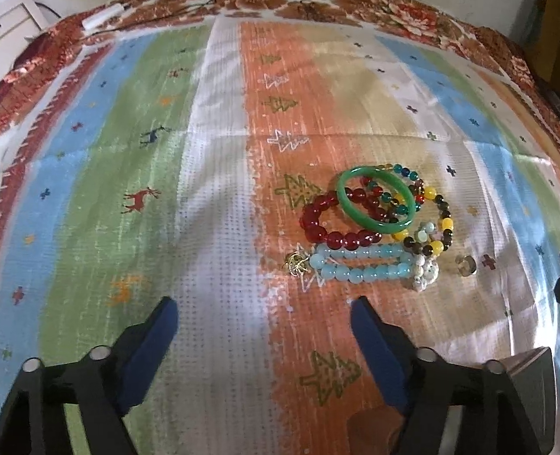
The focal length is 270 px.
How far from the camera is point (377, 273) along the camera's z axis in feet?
0.640

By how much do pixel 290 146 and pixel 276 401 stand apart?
22.5 centimetres

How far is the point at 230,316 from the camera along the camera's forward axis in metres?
0.169

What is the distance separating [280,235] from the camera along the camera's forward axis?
206 millimetres

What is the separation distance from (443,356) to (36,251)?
368 millimetres

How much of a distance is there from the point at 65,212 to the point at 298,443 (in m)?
0.277

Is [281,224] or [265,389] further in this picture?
[281,224]

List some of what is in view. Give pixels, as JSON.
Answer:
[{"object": "red bead bracelet", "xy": [328, 230]}, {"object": "light blue bead bracelet", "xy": [359, 267]}, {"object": "small silver ring", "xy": [466, 266]}, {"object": "green bangle", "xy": [376, 205]}]

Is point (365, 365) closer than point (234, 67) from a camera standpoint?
Yes

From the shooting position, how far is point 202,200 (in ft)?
0.703

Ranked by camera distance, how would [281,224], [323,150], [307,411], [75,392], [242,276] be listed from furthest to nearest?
[323,150] → [281,224] → [242,276] → [307,411] → [75,392]

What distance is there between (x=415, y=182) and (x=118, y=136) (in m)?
0.325

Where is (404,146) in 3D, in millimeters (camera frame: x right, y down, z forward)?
(145, -94, 276)

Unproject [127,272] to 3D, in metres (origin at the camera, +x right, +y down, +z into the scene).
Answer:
(-0.115, 0.034, 0.175)

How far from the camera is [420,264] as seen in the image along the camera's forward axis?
19.5 cm

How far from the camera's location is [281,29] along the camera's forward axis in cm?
44.3

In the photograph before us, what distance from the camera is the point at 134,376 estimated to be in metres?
0.065

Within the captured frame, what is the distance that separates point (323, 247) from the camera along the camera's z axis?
20.3 centimetres
